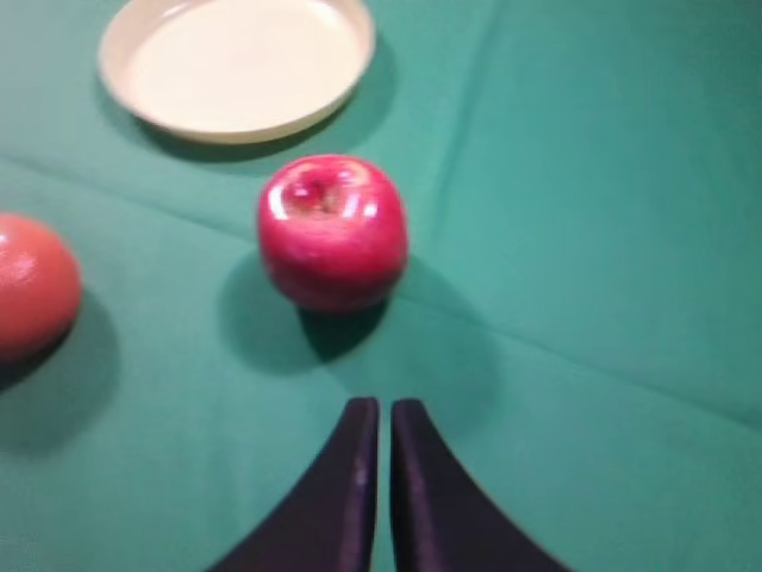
To fit around the apple at <331, 227>, the fingers should spread 0.070 metres.
The apple at <331, 227> lies at roughly 0.266 metres from the camera.
In this image, the depth of the green cloth is roughly 0.379 metres.
